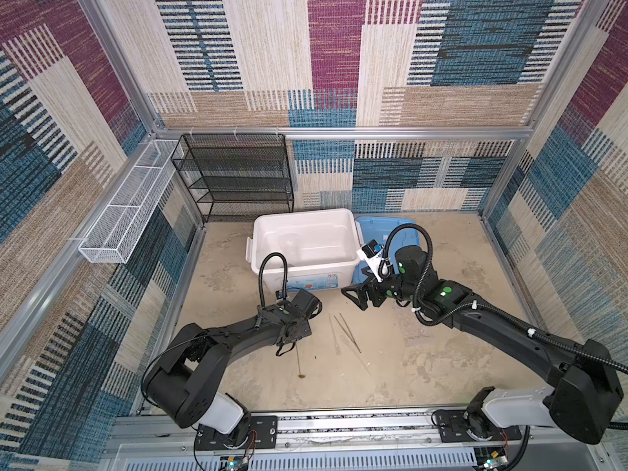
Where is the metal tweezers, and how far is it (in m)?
(352, 338), 0.901 m
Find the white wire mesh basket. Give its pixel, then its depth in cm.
(115, 239), 71.1 cm
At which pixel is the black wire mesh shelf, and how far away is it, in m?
(225, 174), 1.109 m
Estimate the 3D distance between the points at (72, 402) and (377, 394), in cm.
70.4
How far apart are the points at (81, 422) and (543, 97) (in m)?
1.479
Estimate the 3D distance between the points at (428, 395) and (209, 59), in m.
1.082
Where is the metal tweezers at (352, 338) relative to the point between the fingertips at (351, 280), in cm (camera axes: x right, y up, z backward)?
0.9, -19.1, -12.3
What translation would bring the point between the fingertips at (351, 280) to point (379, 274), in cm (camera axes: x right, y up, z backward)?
5.6, 2.4, 9.8
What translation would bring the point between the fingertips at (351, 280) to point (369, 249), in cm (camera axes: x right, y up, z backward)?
3.3, 8.2, 10.6
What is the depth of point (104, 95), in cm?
76.3
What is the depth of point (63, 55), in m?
0.639
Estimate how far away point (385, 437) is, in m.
0.738
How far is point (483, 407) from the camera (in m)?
0.637
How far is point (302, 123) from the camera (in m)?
0.966
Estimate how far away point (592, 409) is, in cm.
40.8
